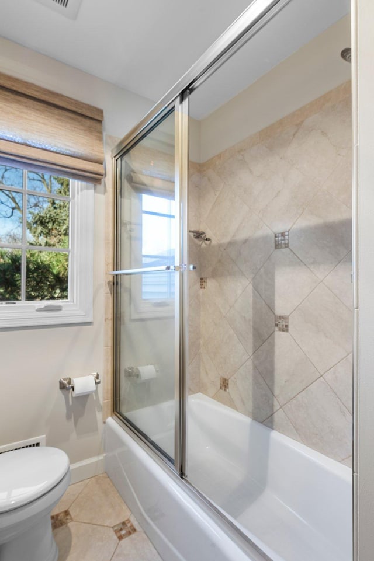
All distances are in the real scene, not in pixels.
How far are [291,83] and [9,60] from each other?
1.58 meters

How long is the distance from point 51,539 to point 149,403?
0.68 meters

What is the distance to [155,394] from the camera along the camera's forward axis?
1594 millimetres

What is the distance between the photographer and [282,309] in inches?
68.3

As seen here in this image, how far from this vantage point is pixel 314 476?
1438mm

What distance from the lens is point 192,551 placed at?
1.13 metres

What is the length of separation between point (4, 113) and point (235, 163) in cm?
140

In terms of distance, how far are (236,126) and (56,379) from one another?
2.04 m

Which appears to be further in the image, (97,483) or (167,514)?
(97,483)

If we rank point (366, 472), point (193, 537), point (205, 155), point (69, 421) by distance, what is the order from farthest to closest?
point (205, 155)
point (69, 421)
point (193, 537)
point (366, 472)

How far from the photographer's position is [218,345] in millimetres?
2201

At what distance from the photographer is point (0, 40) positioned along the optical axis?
1.61 meters

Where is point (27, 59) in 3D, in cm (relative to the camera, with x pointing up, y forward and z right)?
(125, 169, -90)

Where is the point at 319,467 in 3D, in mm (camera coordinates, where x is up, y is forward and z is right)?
(-894, 1424, 631)

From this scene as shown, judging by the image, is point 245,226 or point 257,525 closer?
point 257,525

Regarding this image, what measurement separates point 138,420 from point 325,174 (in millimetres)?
1681

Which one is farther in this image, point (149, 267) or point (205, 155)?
point (205, 155)

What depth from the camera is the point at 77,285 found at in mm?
1854

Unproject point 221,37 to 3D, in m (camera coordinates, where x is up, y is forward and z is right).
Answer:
(0.93, 1.14, 0.13)

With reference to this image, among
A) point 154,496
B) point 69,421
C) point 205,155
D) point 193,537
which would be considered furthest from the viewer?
point 205,155

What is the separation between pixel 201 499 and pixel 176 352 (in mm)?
584

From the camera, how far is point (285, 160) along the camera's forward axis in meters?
1.74

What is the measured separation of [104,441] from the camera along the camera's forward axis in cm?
192
